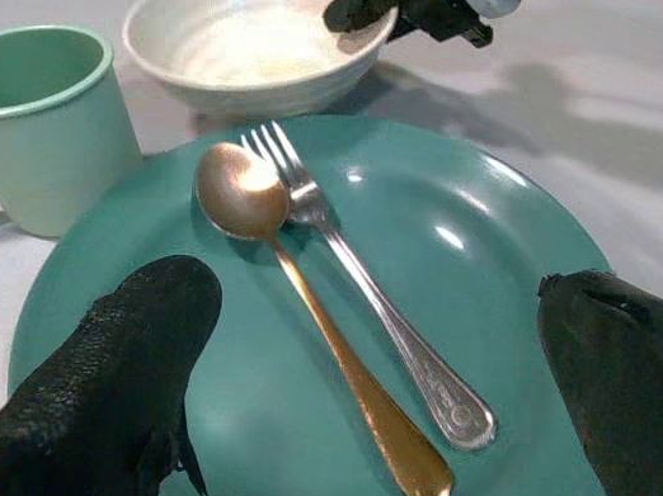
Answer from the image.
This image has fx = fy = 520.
Query: Point (x=410, y=378) or point (x=643, y=378): which one is nearer the camera?
Result: point (x=643, y=378)
Query: Point (x=468, y=402) or point (x=343, y=300): which one is nearer the camera?
Result: point (x=468, y=402)
Query: Point (x=546, y=312) or point (x=468, y=469): which one is nearer the camera?
Result: point (x=546, y=312)
